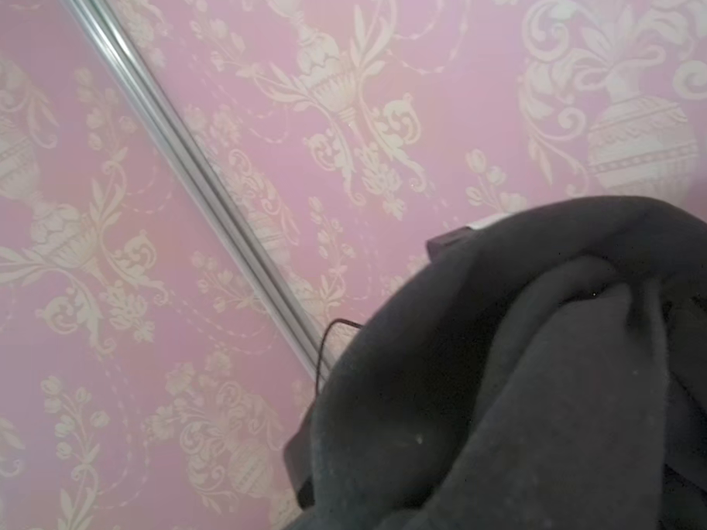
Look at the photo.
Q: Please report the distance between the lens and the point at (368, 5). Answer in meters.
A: About 0.499 metres.
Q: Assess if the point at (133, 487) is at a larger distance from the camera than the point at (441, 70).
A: Yes.
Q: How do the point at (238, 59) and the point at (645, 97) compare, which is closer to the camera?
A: The point at (645, 97).
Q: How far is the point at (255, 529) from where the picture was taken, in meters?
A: About 0.851 metres.
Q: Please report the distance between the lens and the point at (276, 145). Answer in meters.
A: About 0.694 metres.
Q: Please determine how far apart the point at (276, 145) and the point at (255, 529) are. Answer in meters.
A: About 0.588 metres.
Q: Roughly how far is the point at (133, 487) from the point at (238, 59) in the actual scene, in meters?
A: About 0.561 metres.
